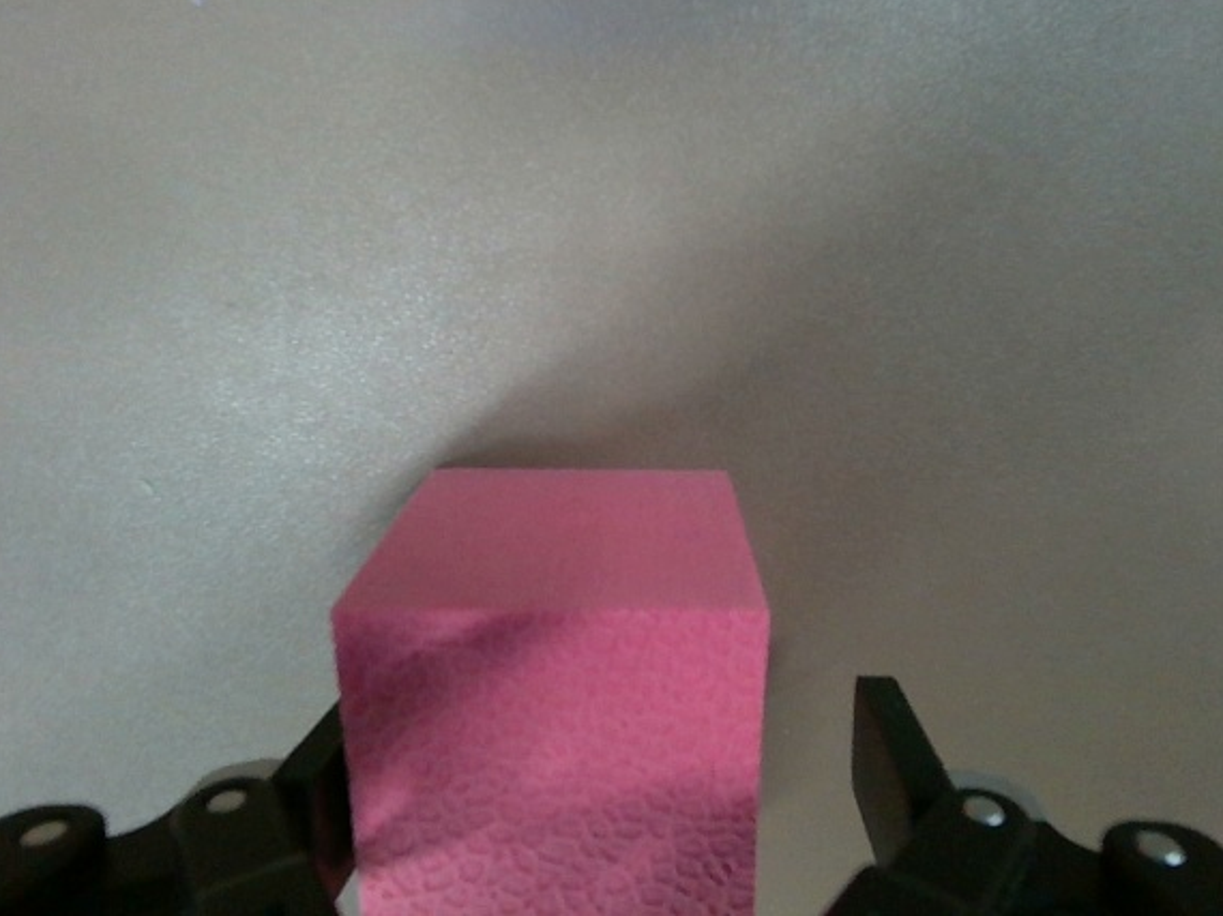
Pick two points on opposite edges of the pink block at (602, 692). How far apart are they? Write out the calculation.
Real span ≈ 5.8 cm
Opposite edges: (342, 692), (762, 692)
Apparent span = 762 − 342 = 420 px
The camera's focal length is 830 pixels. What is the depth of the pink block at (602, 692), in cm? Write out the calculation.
Depth = focal length × real span / apparent span = 830 × 5.8 / 420 = 11.5 cm
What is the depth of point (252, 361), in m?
0.16
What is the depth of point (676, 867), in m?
0.12
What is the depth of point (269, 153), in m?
0.15
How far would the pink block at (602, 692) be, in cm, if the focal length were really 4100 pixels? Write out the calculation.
Depth = focal length × real span / apparent span = 4100 × 5.8 / 420 = 56.6 cm
